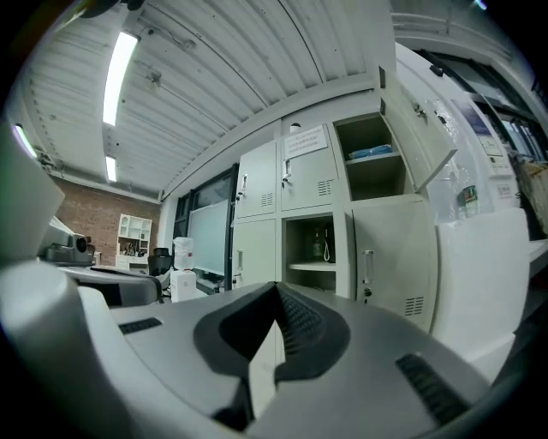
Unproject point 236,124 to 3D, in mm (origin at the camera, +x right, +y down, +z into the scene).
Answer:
(-581, -1388, 1603)

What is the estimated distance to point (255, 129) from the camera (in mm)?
1498

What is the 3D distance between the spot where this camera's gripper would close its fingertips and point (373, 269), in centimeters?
41.7

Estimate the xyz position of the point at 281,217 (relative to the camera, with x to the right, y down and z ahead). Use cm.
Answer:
(2.1, -1.1, 57.9)

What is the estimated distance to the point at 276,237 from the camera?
0.573 metres

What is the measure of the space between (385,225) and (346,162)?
0.321 metres

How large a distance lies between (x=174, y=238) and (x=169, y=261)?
1444 millimetres

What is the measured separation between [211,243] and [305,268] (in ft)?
6.996

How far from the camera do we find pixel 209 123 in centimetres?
151.5

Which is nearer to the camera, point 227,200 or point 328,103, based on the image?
point 328,103

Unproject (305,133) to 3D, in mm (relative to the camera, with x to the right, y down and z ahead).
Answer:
(148, -446, 588)

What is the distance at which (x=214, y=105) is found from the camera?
4.095 ft

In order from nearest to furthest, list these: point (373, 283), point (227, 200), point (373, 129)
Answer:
point (373, 283) → point (373, 129) → point (227, 200)

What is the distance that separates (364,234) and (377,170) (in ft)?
1.253

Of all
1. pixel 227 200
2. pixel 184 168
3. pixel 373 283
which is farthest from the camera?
pixel 184 168

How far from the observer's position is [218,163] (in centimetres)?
207.5

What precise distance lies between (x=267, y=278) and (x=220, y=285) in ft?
6.262

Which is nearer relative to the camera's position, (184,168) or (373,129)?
(373,129)

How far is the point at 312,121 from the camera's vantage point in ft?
3.700

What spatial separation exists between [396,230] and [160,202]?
5440 mm

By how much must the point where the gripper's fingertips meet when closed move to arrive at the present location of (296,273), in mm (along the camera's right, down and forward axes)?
(108, 213, 511)

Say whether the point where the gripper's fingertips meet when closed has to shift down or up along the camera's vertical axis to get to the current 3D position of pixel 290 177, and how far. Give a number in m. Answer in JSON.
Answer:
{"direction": "up", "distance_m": 0.254}

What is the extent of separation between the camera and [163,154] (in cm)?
194.7

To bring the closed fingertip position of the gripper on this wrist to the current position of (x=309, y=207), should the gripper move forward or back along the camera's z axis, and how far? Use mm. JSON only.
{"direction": "forward", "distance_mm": 411}

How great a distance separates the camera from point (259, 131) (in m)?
1.497

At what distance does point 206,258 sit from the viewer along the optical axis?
222.3cm

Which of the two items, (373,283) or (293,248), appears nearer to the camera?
(373,283)
